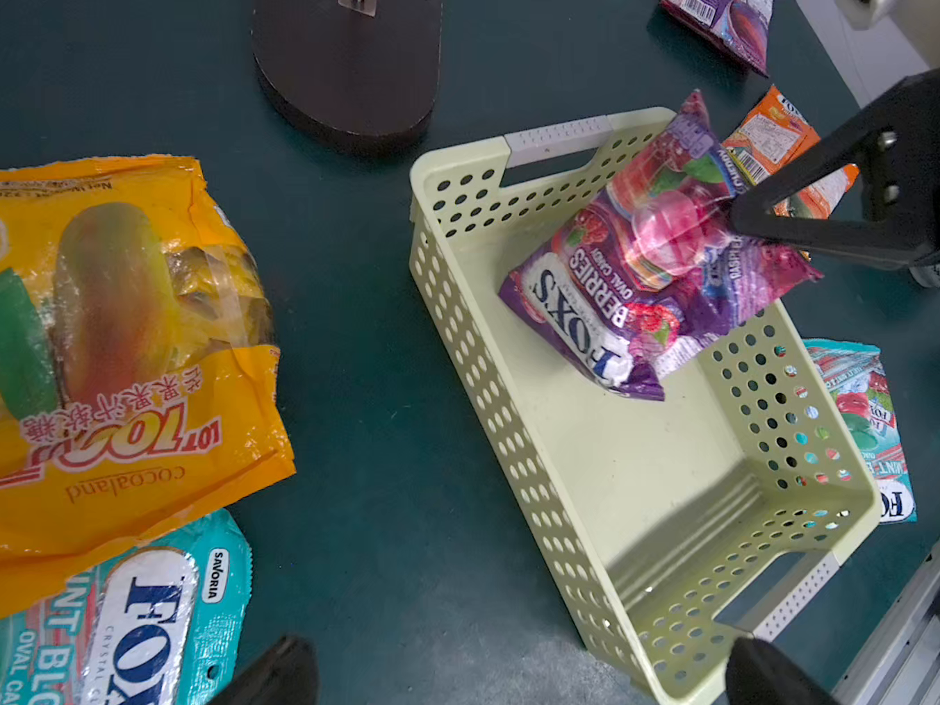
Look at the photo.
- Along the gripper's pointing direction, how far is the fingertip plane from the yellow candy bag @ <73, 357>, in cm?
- 12.0 cm more.
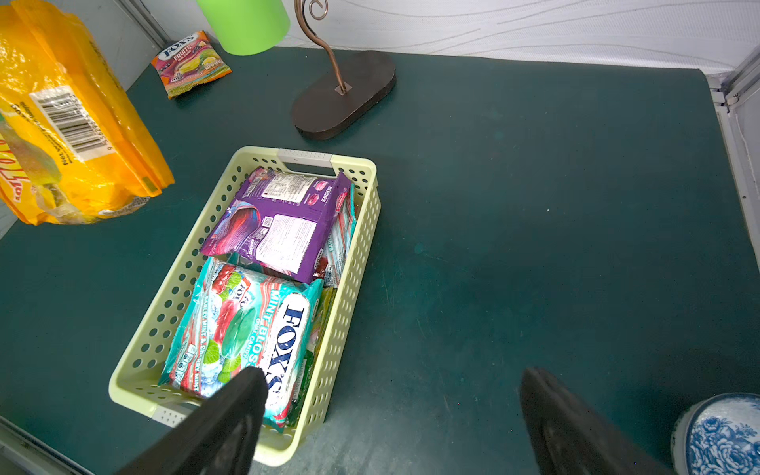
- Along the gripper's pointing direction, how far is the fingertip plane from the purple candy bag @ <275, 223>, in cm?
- 23.7 cm more.
